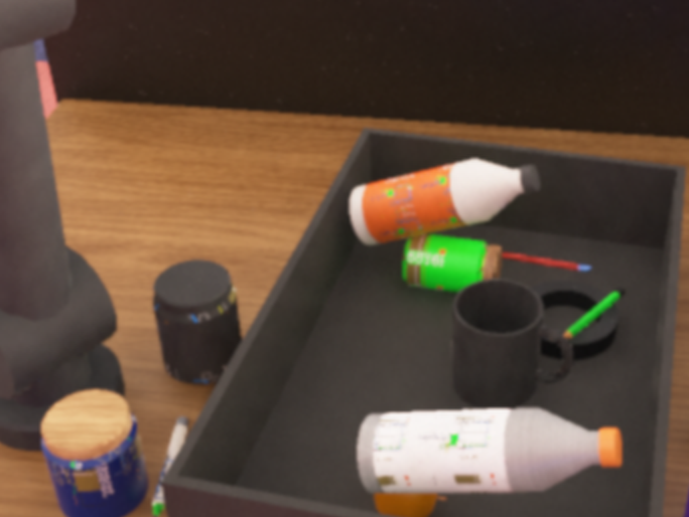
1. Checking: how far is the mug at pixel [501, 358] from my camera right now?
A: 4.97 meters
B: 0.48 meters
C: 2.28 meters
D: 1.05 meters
D
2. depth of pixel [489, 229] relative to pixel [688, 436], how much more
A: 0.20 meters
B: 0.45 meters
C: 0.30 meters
C
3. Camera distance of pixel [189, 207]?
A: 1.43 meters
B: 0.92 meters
A
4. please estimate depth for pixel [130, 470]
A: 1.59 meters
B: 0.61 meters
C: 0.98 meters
C
